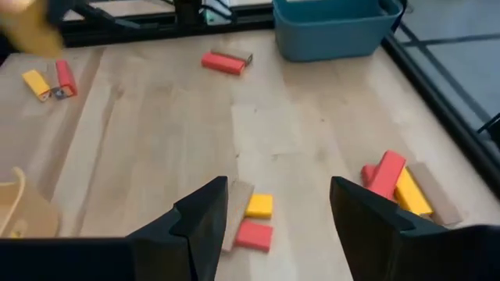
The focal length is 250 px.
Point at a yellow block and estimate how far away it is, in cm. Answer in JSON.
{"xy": [259, 209], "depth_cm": 28.2}
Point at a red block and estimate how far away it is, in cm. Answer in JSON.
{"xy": [230, 65], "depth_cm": 43.4}
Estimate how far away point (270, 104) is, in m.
0.40
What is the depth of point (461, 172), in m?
0.32
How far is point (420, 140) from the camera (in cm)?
35.1
